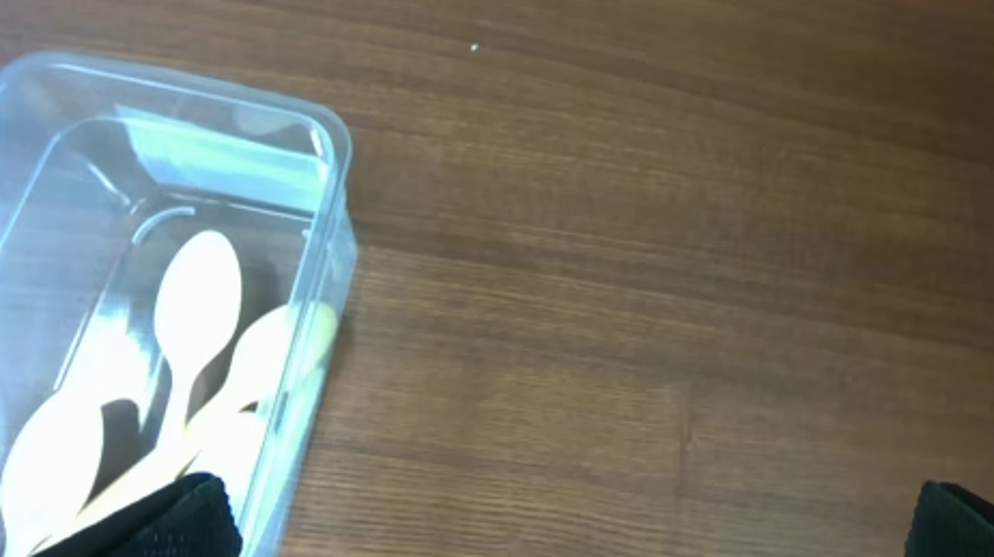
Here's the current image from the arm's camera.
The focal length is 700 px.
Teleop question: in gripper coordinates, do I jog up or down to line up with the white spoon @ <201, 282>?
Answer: Down.
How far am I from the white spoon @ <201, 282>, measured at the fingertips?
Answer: 27.7 cm.
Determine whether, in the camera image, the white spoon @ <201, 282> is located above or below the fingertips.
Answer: Above.
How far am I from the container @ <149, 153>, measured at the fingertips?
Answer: 29.8 cm.
